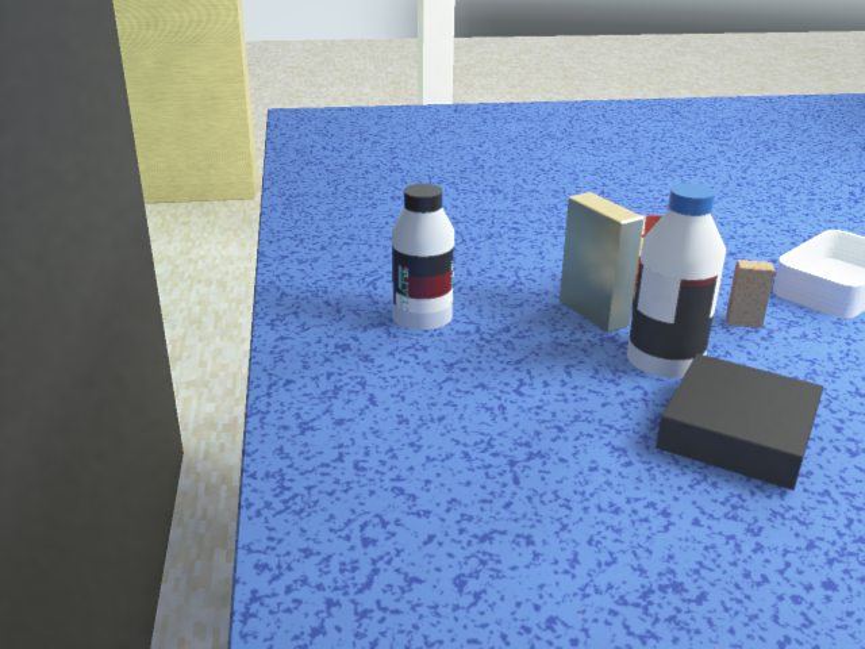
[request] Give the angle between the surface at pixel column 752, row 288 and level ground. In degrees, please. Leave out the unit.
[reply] 90
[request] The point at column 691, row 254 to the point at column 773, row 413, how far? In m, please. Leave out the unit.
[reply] 0.12
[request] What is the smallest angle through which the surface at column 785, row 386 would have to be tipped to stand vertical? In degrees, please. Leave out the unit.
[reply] 90
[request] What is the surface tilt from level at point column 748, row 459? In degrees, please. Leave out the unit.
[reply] 90
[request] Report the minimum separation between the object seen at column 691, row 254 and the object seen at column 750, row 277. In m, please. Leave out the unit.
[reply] 0.05
